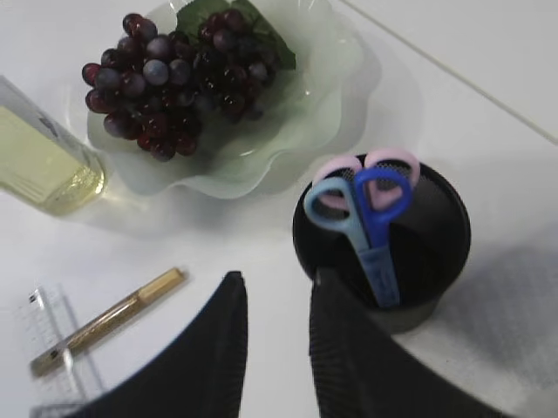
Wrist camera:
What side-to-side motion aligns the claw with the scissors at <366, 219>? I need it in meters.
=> Probably 0.048 m to the right.
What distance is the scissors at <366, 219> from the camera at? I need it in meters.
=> The scissors at <366, 219> sit about 0.220 m away.
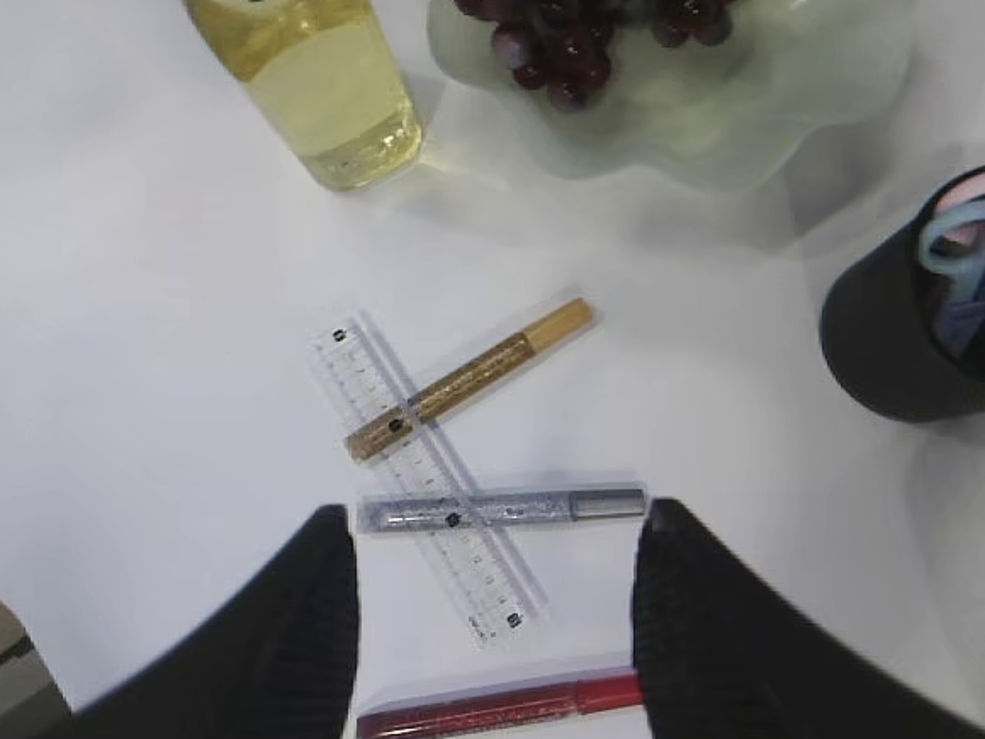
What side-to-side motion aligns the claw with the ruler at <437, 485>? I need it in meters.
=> Probably 0.021 m to the left.
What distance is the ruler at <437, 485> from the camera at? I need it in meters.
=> The ruler at <437, 485> sits about 0.383 m away.
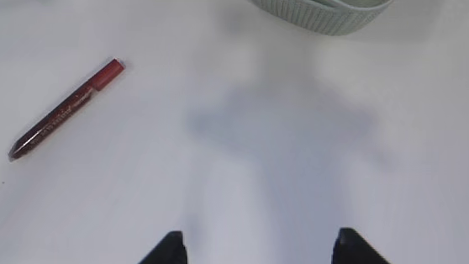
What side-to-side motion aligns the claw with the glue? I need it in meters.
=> Probably 0.169 m to the left.
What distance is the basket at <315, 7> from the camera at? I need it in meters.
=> The basket sits about 0.337 m away.
